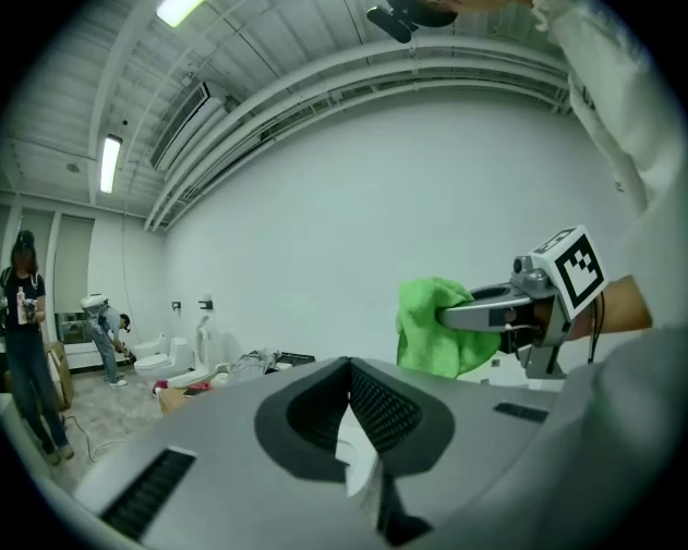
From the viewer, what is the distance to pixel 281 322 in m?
1.12

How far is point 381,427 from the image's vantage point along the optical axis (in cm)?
6.9

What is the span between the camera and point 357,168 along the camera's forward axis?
0.98 m

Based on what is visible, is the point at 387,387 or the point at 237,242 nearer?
the point at 387,387

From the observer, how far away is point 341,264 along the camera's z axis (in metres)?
0.98

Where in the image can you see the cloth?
[438, 328]

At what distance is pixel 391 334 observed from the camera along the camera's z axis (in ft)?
2.79

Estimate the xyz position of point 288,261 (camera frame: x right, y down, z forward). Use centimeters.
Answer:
(-39.1, -9.3, 112.0)

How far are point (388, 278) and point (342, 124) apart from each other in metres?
1.25

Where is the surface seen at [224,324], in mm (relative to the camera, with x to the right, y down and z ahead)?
(-1189, 485, 1381)

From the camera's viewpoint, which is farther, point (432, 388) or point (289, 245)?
point (289, 245)

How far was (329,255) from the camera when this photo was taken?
100.7cm

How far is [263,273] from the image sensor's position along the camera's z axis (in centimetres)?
120.3

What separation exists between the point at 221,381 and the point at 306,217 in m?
1.12

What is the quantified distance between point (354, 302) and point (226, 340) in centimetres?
139.3

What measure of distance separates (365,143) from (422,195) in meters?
0.57

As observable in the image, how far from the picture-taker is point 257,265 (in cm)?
122.9

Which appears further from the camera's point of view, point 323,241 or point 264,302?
point 264,302
